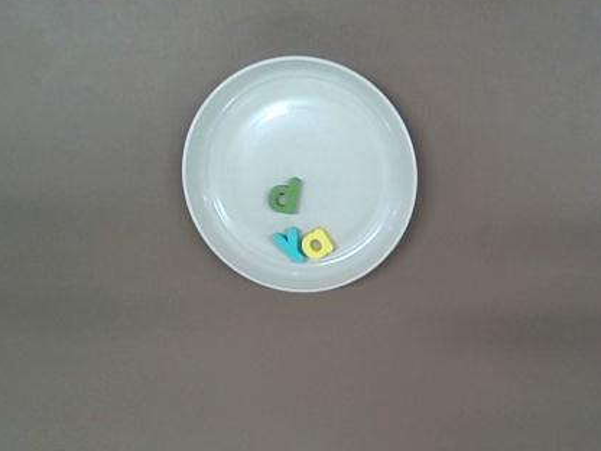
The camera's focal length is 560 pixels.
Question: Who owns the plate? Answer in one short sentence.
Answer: I can't tell from the photo who owns the plate.

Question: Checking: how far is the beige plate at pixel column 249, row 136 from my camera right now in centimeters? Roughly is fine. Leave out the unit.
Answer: 50

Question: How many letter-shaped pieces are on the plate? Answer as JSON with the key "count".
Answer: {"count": 3}

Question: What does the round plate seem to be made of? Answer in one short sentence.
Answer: It looks like smooth, glossy ceramic or plastic.

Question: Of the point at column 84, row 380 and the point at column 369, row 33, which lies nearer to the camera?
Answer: point at column 369, row 33

